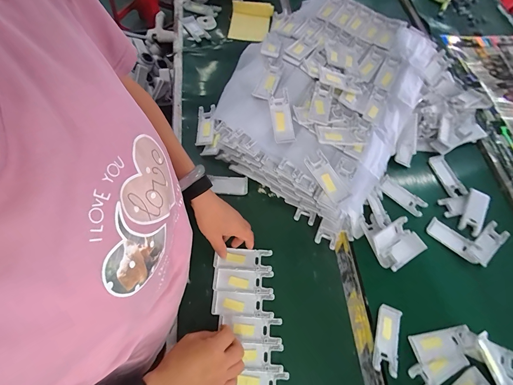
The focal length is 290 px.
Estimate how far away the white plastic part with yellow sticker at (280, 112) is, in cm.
55.0
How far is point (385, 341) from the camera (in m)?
0.490
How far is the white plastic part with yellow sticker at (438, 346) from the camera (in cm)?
49.5
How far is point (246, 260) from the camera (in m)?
0.529
